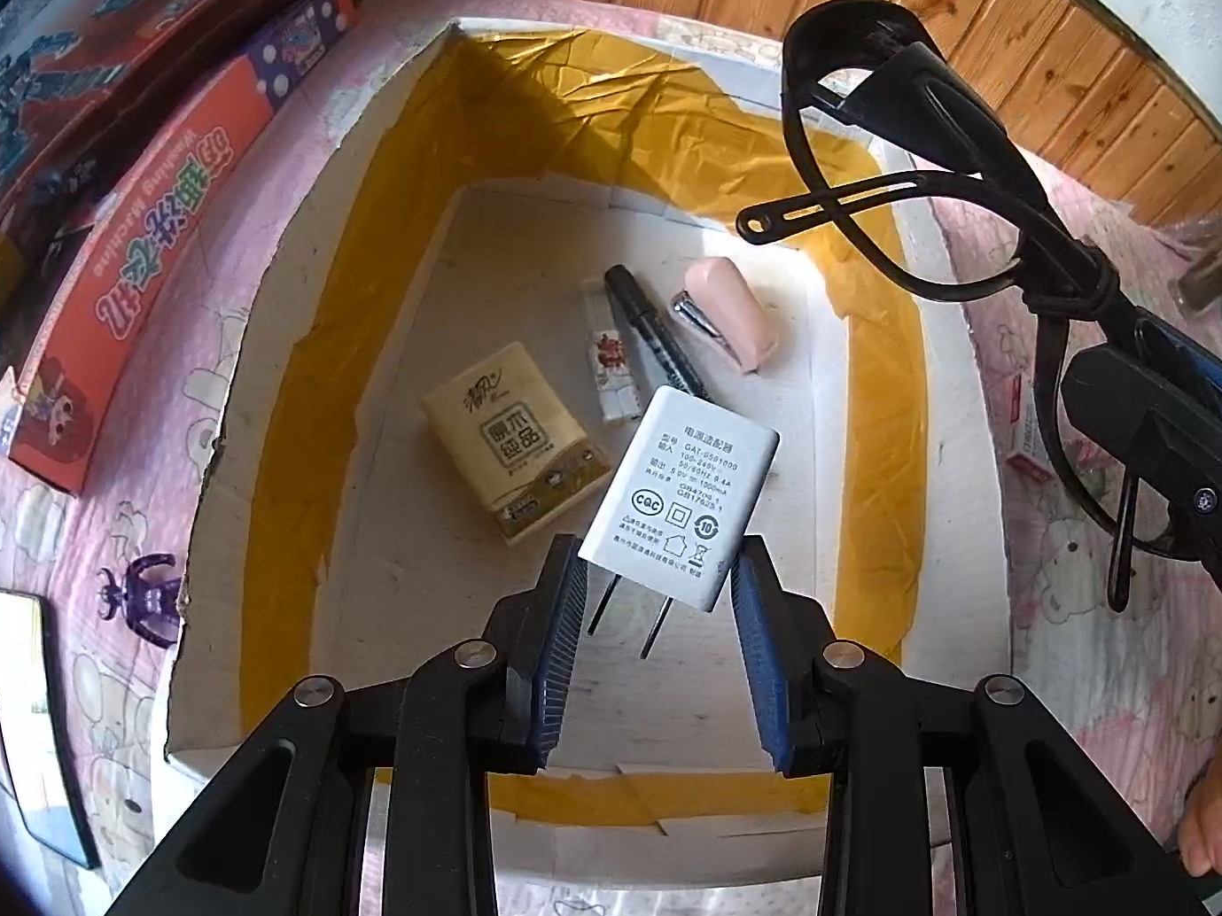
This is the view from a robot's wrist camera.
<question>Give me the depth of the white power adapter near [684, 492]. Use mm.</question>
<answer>113 millimetres.</answer>
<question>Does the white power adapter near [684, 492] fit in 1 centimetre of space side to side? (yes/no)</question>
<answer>No.</answer>
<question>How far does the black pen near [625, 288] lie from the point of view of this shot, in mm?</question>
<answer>279 millimetres.</answer>
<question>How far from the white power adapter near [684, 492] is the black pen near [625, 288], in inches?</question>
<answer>7.3 inches.</answer>
